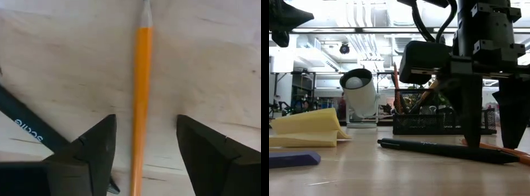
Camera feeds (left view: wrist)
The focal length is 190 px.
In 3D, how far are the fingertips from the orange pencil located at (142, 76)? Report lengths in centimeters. ~3.2 centimeters
